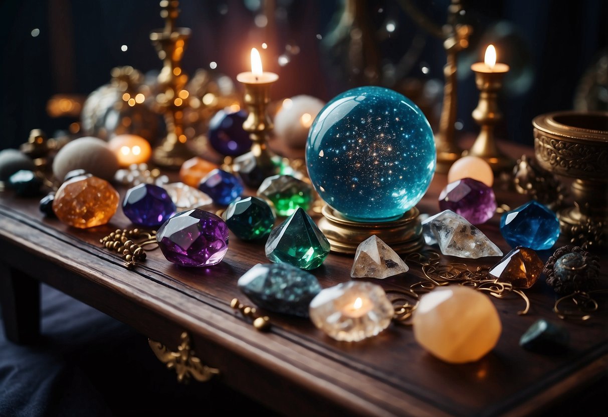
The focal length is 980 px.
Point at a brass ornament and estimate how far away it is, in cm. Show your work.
Position in the image: (183, 360)
Edge pixels: (148, 339), (211, 377)
Size in pixels = sqrt((211 - 148)^2 + (377 - 339)^2) = 74 px
Real size: about 5.3 cm
Distance = focal length * real size / size in pixels = 980 * 5.3 / 74 = 70.2 cm
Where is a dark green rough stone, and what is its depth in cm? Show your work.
Position in the image: (280, 288)
Edge pixels: (238, 279), (316, 294)
Size in pixels = sqrt((316 - 238)^2 + (294 - 279)^2) = 79 px
Real size: about 5.5 cm
Distance = focal length * real size / size in pixels = 980 * 5.5 / 79 = 68.2 cm
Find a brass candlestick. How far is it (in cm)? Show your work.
Position in the image: (489, 116)
Edge pixels: (488, 47), (494, 171)
Size in pixels = sqrt((494 - 488)^2 + (171 - 47)^2) = 124 px
Real size: about 12.1 cm
Distance = focal length * real size / size in pixels = 980 * 12.1 / 124 = 95.6 cm
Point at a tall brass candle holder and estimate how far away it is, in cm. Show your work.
Position in the image: (256, 125)
Edge pixels: (256, 49), (256, 186)
Size in pixels = 186 - 49 = 137 px
Real size: about 13.1 cm
Distance = focal length * real size / size in pixels = 980 * 13.1 / 137 = 93.7 cm
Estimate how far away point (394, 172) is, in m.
0.755
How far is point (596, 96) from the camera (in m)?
1.279
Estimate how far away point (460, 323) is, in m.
0.629
